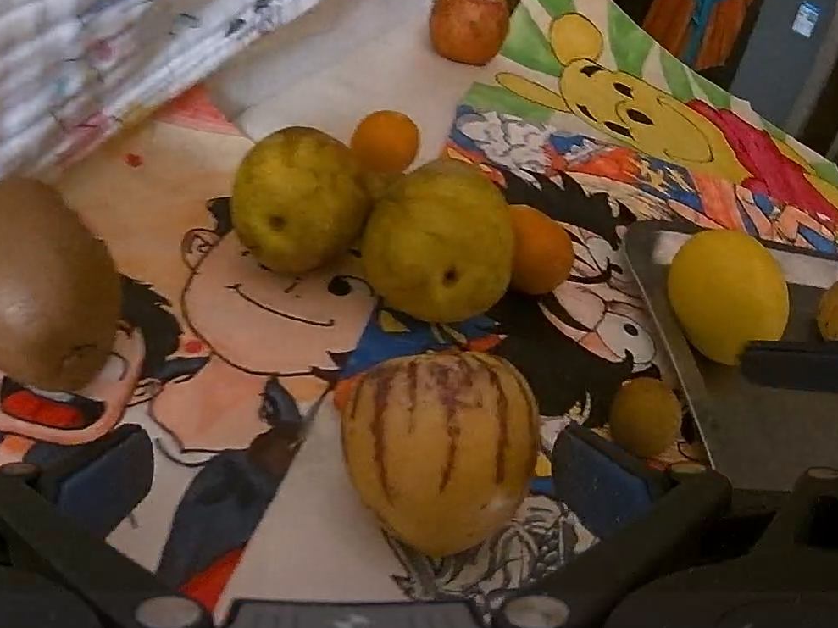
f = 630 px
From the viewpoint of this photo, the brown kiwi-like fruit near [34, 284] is 15.1cm away.
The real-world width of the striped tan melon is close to 4.8cm.
